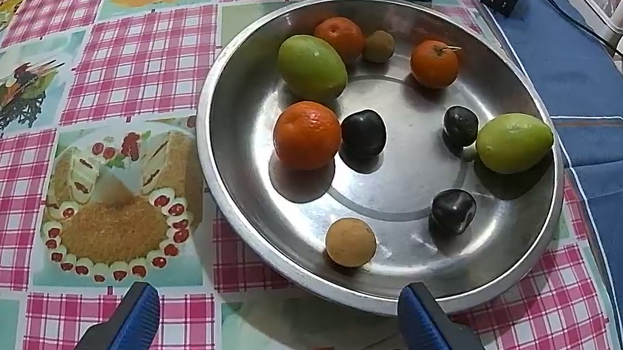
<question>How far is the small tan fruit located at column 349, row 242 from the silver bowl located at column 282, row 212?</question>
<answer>4.7 centimeters</answer>
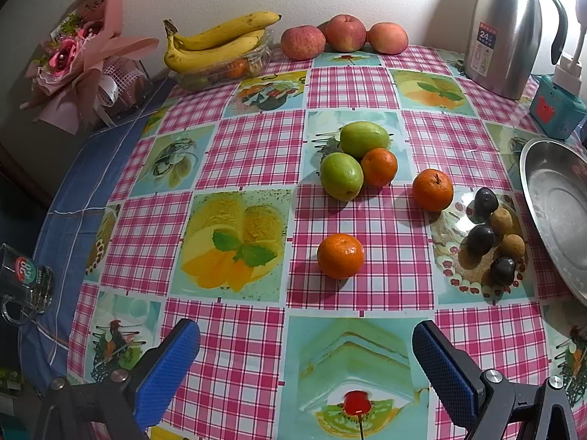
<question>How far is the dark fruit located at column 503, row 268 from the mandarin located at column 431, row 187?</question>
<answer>9.7 centimeters</answer>
